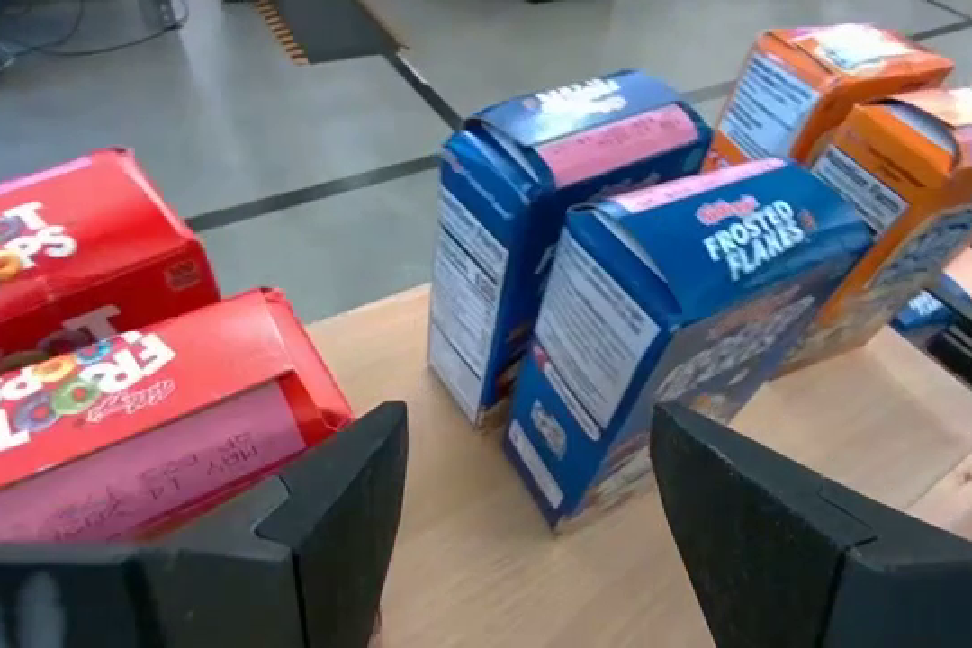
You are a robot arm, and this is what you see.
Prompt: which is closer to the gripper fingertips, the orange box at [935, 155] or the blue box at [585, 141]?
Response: The blue box.

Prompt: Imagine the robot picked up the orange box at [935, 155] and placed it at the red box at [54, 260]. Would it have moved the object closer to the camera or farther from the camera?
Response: Closer.

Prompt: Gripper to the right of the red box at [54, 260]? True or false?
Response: True.

